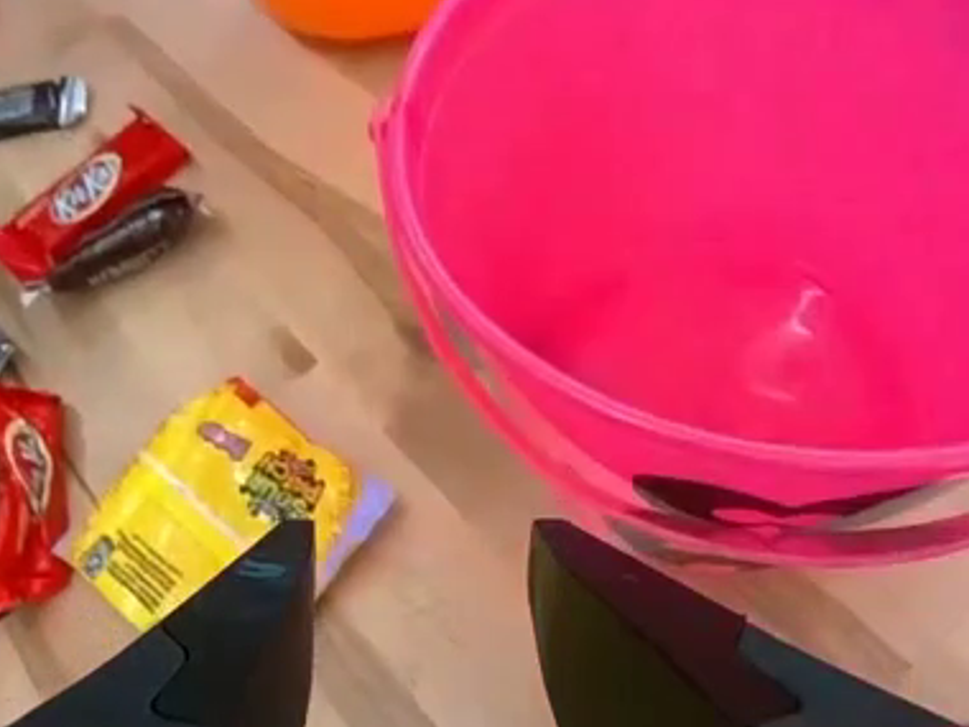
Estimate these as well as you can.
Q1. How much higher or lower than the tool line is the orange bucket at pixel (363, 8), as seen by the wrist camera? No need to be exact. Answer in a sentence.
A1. The orange bucket at pixel (363, 8) is 9 centimetres up.

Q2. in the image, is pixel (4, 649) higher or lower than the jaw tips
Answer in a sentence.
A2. Pixel (4, 649) is lower in the image.

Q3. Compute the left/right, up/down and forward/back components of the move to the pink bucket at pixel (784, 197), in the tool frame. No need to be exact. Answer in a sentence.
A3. The hand-frame displacement from the fingertips to the pink bucket at pixel (784, 197) is 11 centimetres right, 3 centimetres up and 15 centimetres forward.

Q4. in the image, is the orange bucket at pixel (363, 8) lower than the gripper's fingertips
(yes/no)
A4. No.

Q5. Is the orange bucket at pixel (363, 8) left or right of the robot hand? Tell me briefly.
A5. Left.

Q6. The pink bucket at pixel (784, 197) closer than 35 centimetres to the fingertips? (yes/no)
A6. Yes

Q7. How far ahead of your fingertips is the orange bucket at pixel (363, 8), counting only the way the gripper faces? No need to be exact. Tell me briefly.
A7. Roughly 26 centimetres.

